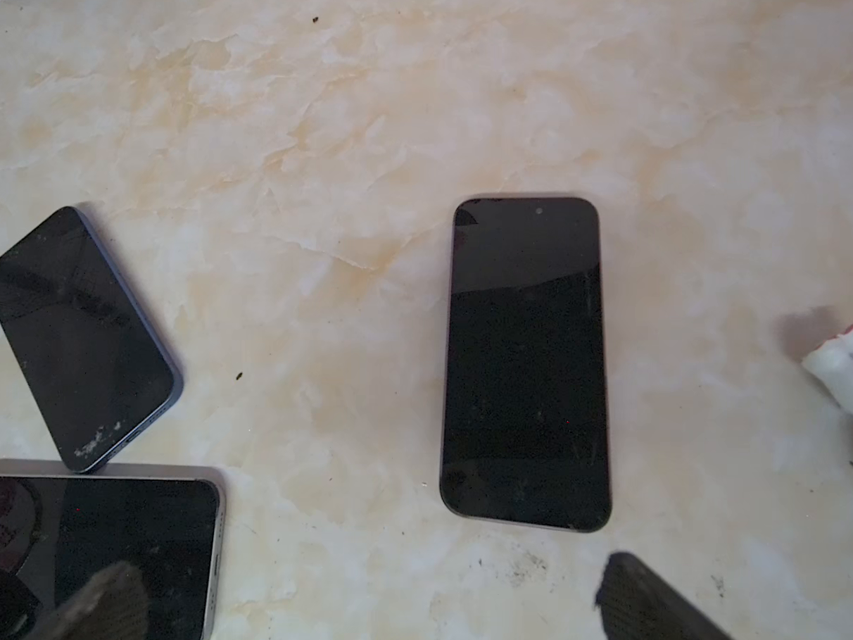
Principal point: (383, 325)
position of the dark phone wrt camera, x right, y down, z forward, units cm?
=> (7.2, 2.2, 21.8)
